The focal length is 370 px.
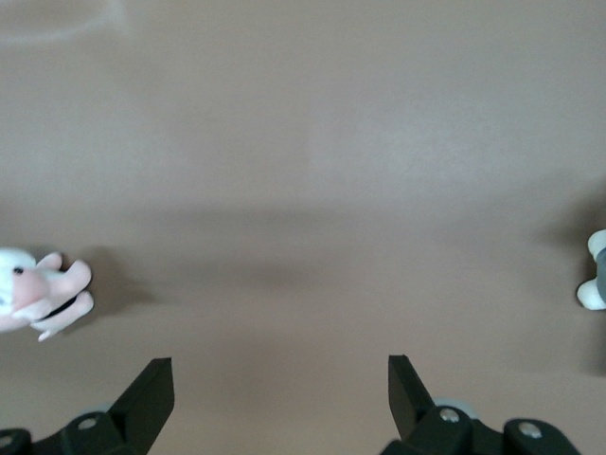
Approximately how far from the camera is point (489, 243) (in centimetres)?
52.5

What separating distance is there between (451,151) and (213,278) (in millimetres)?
407

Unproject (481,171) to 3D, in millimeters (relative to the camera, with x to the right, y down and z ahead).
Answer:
(248, -81, 513)

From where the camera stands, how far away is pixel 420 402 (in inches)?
4.51

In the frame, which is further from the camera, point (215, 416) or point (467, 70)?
point (215, 416)

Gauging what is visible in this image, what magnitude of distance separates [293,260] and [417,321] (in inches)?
8.28

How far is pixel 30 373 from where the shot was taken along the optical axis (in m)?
0.66

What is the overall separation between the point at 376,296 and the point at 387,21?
39.3 centimetres

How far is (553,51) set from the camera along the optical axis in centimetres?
48.1

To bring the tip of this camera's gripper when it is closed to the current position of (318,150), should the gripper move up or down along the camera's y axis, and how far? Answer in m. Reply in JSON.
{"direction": "up", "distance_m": 0.176}

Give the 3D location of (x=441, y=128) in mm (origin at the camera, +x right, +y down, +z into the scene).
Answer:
(192, -141, 513)

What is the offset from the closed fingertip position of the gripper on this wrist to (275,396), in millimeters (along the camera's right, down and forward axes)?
(-39, 217, 439)

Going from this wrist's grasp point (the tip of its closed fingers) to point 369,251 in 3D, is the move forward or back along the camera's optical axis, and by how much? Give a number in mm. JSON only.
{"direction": "forward", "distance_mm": 386}

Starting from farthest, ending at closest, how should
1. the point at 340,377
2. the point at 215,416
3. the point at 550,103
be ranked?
the point at 215,416
the point at 340,377
the point at 550,103

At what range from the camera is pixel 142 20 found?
55.0 centimetres

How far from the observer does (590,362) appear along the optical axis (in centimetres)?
52.7

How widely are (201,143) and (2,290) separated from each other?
32.9cm

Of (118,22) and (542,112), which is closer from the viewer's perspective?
(542,112)

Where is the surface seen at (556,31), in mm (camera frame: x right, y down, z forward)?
(330, -259, 477)

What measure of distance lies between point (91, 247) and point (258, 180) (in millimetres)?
311

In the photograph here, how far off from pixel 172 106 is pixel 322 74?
0.766 ft

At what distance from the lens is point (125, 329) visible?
623mm

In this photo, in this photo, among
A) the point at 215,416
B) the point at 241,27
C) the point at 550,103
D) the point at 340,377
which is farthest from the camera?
the point at 215,416

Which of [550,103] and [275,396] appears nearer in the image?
[550,103]

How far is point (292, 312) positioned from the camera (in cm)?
57.9

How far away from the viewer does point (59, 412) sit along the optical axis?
66.4cm

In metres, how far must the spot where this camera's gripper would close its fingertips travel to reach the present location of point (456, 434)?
0.09
